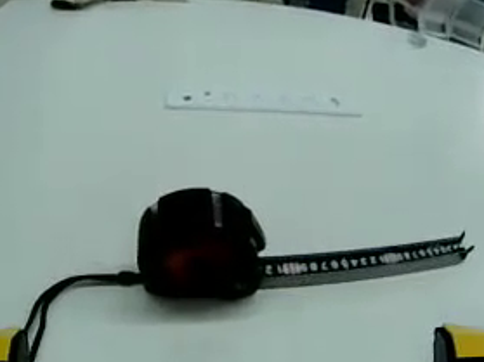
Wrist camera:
The white table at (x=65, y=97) appears at a camera distance of 45.5 cm.
The width of the black tape measure case is 8.6 cm.
